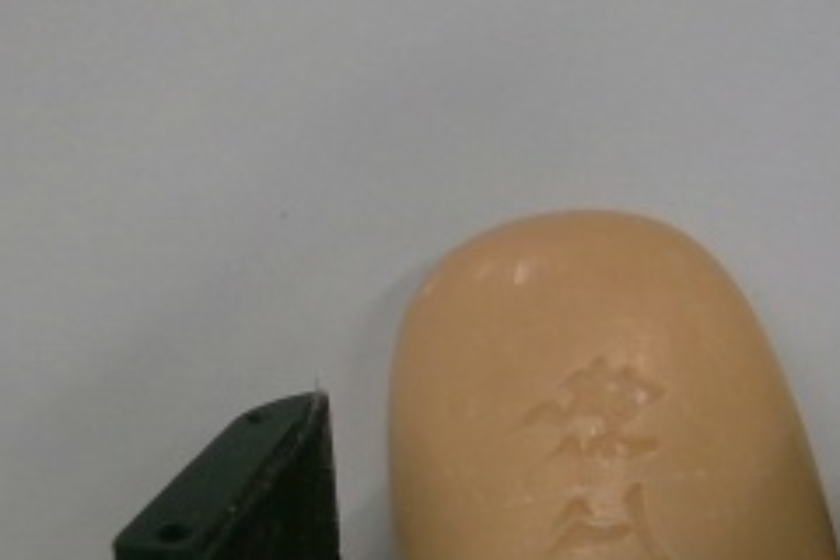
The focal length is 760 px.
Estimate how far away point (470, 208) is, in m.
0.142
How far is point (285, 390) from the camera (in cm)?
13.0
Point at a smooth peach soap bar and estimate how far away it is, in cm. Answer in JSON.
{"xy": [621, 516], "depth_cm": 9.4}
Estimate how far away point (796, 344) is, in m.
0.129
